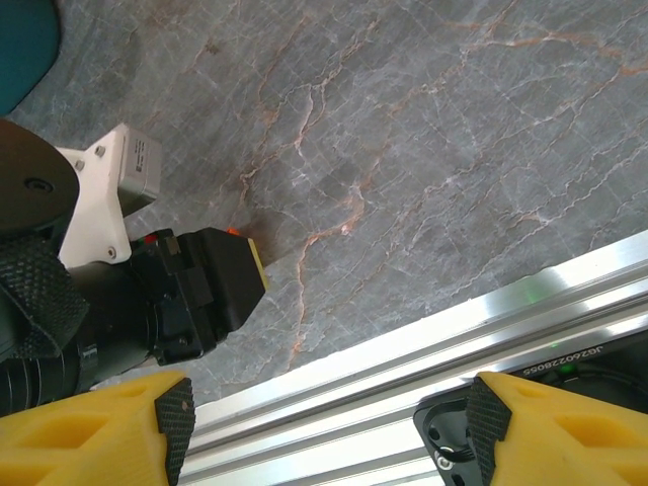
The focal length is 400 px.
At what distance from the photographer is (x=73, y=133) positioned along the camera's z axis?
13.00 inches

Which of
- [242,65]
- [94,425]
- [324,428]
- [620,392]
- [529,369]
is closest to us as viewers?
[94,425]

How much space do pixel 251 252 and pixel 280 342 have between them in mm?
83

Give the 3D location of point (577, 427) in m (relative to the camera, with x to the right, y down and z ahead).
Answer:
(0.045, 0.034, 0.070)

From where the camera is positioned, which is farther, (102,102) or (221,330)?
(102,102)

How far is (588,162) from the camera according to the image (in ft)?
0.692

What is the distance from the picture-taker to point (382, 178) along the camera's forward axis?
250 millimetres

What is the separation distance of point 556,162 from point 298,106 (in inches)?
6.24

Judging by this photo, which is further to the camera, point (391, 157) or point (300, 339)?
point (300, 339)

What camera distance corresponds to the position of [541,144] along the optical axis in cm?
21.7

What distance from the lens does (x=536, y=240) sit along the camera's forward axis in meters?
0.226

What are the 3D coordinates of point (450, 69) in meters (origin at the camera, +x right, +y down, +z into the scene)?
(0.070, -0.098, 0.227)

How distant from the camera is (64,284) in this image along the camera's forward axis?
11.9cm

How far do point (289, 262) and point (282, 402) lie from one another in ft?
0.366

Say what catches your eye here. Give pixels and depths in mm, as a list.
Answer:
- aluminium rail (425,345): 258 mm

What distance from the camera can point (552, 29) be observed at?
0.207m

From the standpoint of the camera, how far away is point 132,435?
66 millimetres

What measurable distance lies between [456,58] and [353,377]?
0.215 meters
